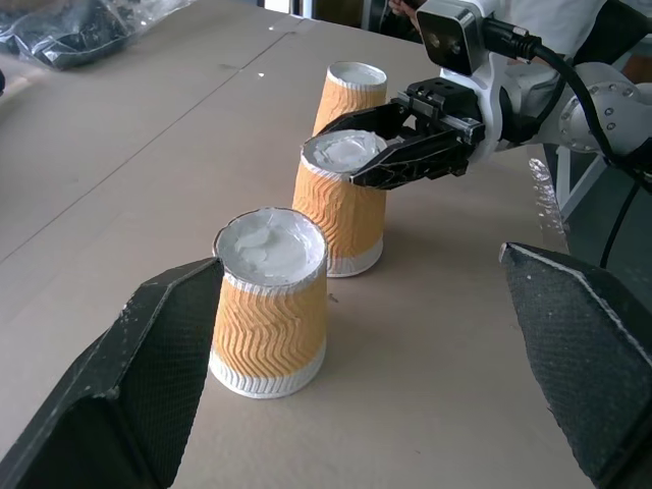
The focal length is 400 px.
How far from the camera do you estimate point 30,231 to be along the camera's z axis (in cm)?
28.0

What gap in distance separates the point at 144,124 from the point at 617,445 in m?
0.433

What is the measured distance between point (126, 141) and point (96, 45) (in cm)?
18.9

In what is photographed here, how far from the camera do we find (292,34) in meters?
0.636

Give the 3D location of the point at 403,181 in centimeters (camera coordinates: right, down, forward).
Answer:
(4.8, -4.0, 24.9)

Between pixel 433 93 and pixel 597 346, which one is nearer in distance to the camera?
pixel 597 346

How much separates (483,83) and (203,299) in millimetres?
242

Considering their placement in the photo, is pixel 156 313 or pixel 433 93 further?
pixel 433 93

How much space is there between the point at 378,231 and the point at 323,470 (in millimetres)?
151

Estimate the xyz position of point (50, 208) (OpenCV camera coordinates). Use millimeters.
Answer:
(-207, -29, 299)

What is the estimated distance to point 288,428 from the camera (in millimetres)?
209

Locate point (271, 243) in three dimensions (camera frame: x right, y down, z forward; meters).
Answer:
(-0.026, -0.001, 0.189)

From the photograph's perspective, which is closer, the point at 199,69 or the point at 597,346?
the point at 597,346

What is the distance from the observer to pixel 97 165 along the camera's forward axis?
1.124 feet

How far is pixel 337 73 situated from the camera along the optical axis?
32.9 cm

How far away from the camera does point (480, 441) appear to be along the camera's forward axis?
21.5cm

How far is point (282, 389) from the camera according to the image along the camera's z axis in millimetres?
218

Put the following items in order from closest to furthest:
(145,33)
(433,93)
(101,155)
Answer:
1. (433,93)
2. (101,155)
3. (145,33)

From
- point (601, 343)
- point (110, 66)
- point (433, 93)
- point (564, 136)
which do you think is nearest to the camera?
point (601, 343)

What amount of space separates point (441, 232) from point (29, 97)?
429 mm

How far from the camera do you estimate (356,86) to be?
321 millimetres

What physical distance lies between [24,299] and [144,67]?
0.353 meters

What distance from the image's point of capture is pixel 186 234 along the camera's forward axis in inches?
11.69
